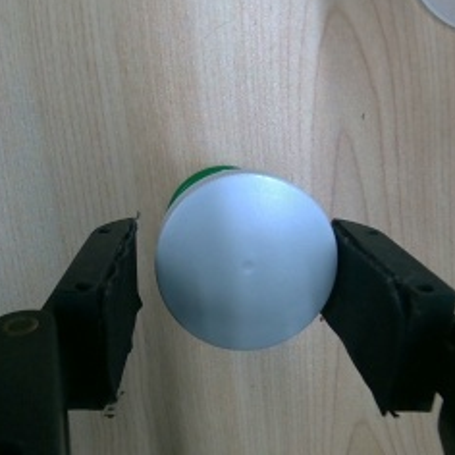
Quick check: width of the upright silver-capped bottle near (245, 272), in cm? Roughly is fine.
~4 centimetres
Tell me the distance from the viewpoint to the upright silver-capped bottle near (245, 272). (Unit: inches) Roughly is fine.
~3 inches
